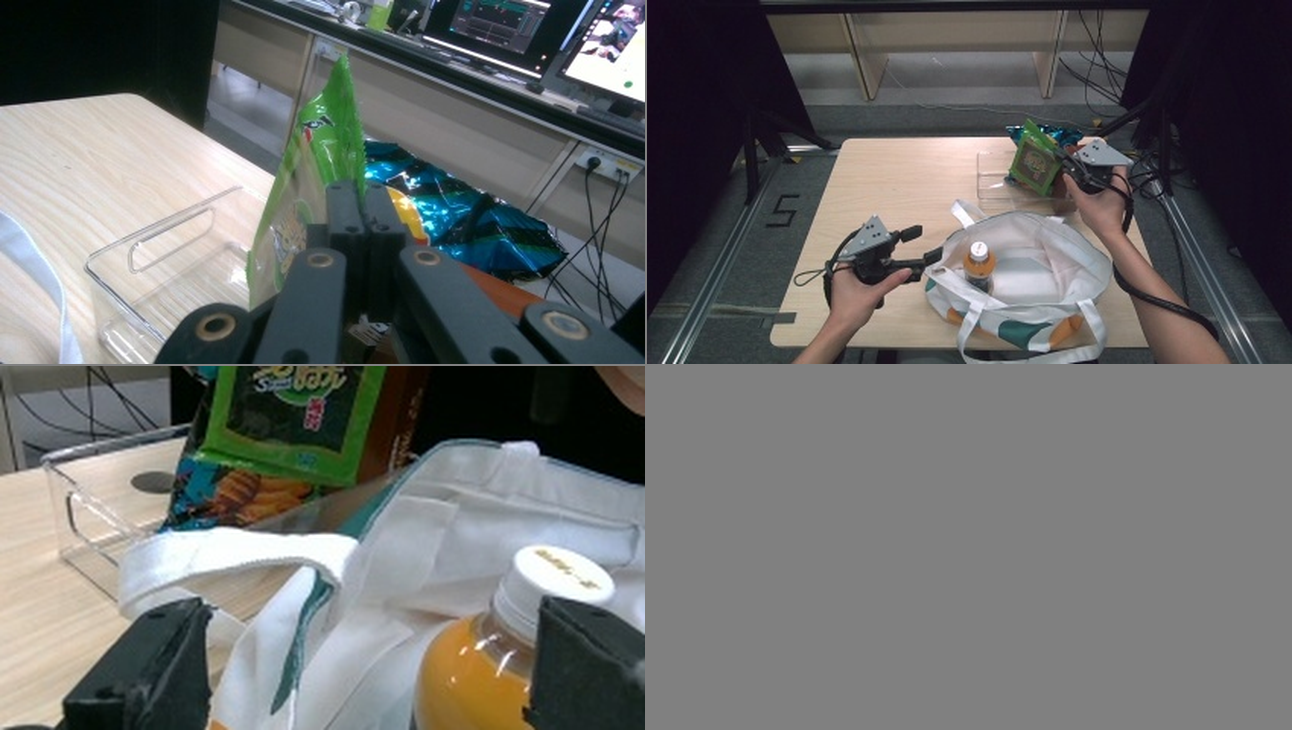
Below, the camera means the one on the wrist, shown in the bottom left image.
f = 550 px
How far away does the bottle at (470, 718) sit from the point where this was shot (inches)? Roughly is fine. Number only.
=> 6
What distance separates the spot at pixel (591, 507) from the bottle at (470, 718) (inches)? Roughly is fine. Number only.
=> 9
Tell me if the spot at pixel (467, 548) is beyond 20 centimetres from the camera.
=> yes
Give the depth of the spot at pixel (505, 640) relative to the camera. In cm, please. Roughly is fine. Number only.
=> 16
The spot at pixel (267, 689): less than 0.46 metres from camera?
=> yes
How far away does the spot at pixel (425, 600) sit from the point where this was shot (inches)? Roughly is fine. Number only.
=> 14
